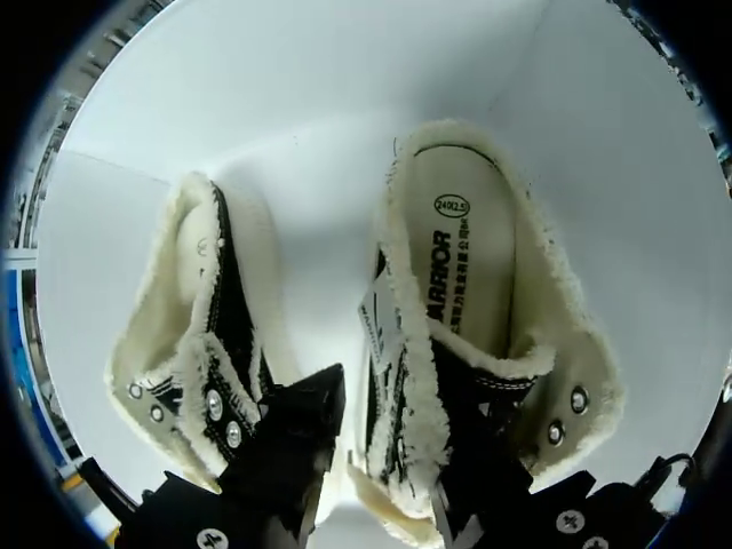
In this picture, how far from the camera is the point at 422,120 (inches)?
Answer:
5.4 in
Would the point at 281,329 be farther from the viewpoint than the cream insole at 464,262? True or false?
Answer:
true
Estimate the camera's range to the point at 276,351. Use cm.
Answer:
14.4 cm
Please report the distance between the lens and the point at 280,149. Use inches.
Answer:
5.7 in
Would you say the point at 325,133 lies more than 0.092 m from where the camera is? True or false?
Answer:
true
